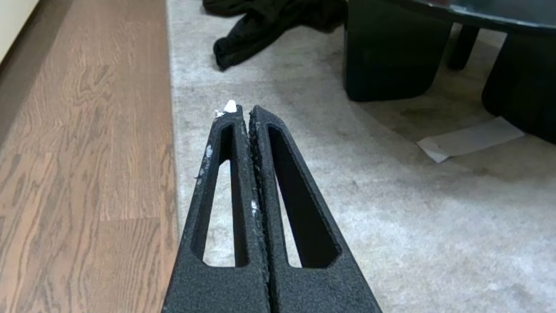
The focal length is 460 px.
Along the viewing direction, how far away is the spot at x=423, y=100?
A: 1.32 m
B: 0.66 m
Answer: A
Please determine how far apart the spot at x=405, y=69 and the spot at x=460, y=191 are.
A: 0.18 m
B: 0.35 m
Answer: B
Could you figure out which of the spot at x=368, y=28 and the spot at x=18, y=291 is farther away?
A: the spot at x=368, y=28
B: the spot at x=18, y=291
Answer: A
Next, the distance between the spot at x=97, y=23 and the spot at x=423, y=100.
A: 0.53 m
B: 1.09 m
C: 2.23 m
Answer: B
Find the depth of the spot at x=460, y=191.
A: 1.08 m
B: 1.61 m
Answer: A
